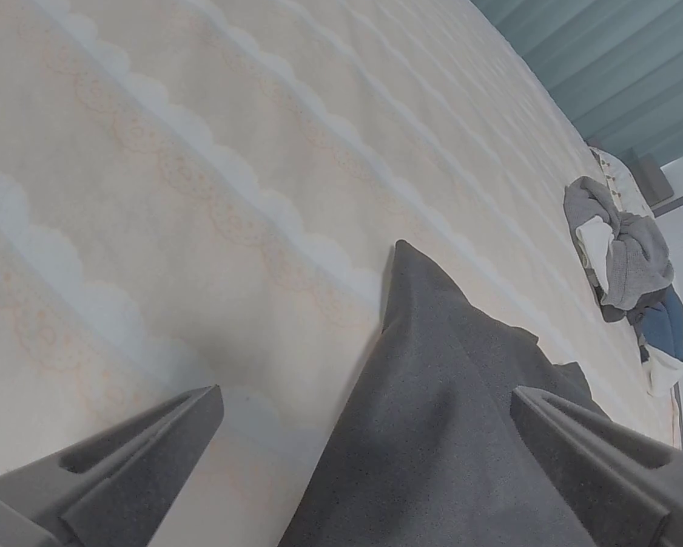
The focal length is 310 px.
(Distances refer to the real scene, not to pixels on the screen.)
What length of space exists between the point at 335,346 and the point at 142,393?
75 millimetres

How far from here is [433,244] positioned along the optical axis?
0.628ft

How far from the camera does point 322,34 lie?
0.201m

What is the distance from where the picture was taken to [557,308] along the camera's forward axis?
272 millimetres

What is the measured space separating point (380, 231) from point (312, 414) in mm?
99

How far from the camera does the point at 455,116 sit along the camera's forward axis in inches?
10.95

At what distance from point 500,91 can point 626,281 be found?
1.157ft

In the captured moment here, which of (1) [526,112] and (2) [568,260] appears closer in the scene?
(2) [568,260]

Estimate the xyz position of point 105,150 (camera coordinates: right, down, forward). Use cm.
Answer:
(-9.4, -4.6, 10.2)

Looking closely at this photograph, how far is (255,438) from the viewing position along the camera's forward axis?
10.4 centimetres

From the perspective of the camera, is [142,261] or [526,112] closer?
[142,261]

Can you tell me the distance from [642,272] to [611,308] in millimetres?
70

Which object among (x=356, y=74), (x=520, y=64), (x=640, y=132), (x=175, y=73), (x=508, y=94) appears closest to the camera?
(x=175, y=73)

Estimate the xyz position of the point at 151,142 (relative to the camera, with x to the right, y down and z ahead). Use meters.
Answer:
(-0.080, -0.052, 0.113)

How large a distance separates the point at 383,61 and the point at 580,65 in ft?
4.757

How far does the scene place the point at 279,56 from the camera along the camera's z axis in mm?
169

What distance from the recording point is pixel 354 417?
0.121m

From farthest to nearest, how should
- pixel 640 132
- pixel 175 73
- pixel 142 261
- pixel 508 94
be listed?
pixel 640 132 → pixel 508 94 → pixel 175 73 → pixel 142 261

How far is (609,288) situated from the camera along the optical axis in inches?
13.29

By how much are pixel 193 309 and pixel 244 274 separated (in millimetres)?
24

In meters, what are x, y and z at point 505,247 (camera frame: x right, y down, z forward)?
(0.138, -0.020, 0.245)

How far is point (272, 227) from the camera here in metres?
0.134

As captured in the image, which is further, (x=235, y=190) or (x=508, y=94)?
(x=508, y=94)
